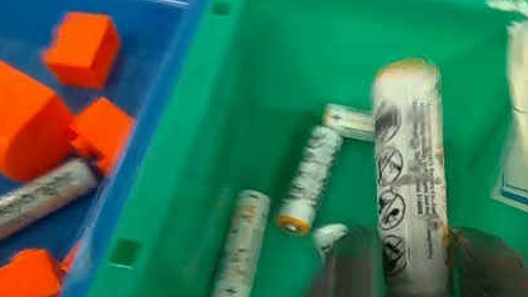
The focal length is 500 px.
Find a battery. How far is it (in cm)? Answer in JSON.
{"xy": [409, 188], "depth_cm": 10.5}
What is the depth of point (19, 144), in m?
0.186
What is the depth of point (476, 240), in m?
0.089
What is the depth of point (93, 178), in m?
0.202
